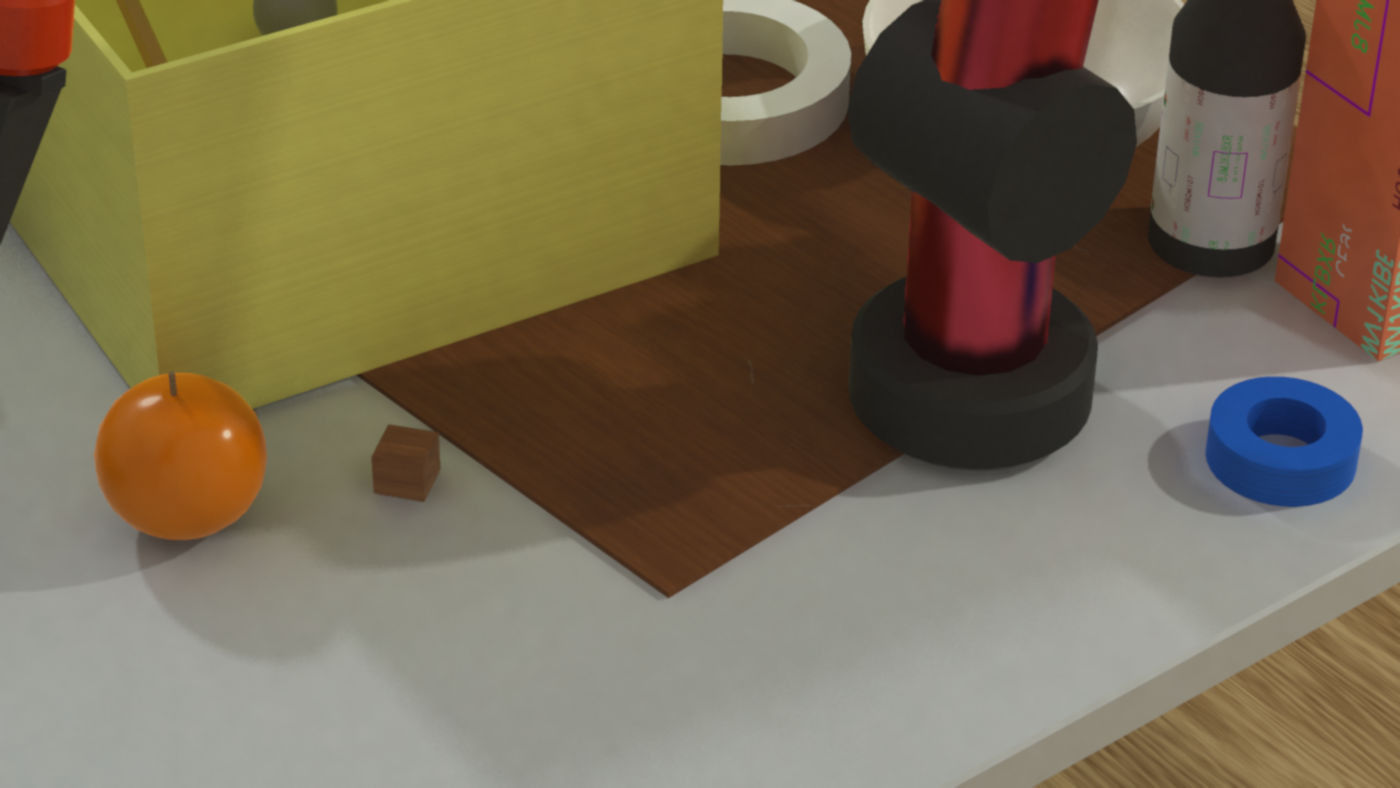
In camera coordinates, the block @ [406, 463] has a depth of 127 centimetres.
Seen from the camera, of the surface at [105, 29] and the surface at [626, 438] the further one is the surface at [105, 29].
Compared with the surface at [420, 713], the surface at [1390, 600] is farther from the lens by 99 centimetres.
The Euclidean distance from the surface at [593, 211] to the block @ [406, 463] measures 16 centimetres.
